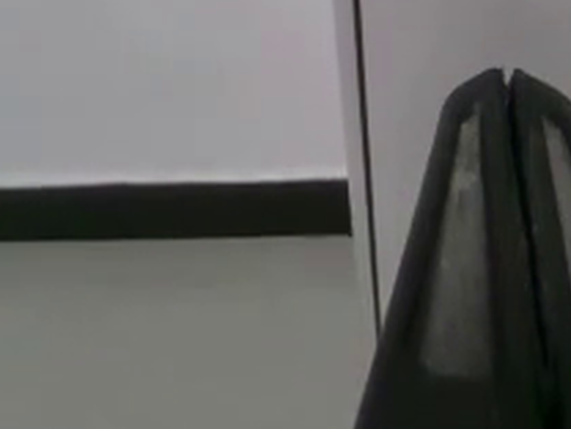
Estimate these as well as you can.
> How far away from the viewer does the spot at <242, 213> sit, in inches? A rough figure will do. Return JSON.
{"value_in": 33}
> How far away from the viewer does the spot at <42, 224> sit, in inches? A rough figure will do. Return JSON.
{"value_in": 34}
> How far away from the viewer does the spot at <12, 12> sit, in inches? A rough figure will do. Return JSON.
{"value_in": 28}
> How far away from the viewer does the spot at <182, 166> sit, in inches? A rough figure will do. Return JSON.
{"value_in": 32}
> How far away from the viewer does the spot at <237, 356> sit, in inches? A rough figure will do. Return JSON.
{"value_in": 31}
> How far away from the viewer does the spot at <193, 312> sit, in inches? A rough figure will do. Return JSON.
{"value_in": 32}
